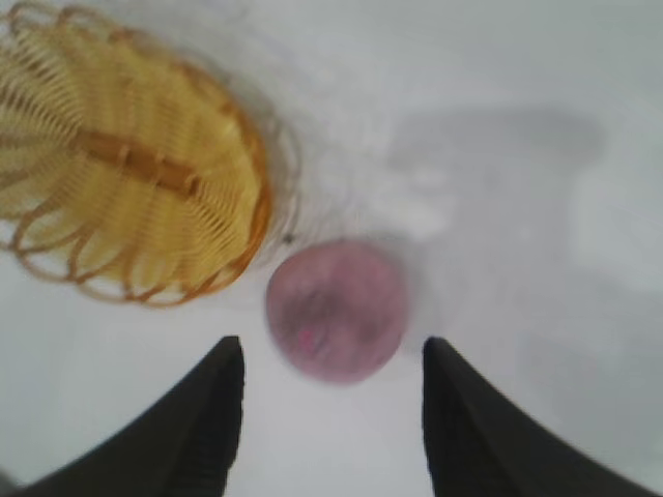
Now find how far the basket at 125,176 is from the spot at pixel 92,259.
4.6 cm

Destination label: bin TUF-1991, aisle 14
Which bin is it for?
It is for bin TUF-1991.

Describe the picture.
A blurry view shows a woven basket and a dusky pink, peach-like object on a pale surface, with two black gripper fingers at the bottom.

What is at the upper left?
It is a yellow-brown woven basket with a looped rim.

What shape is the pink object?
It is roughly round.

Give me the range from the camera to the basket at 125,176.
26.3 cm

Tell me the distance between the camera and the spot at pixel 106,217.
25.9 cm

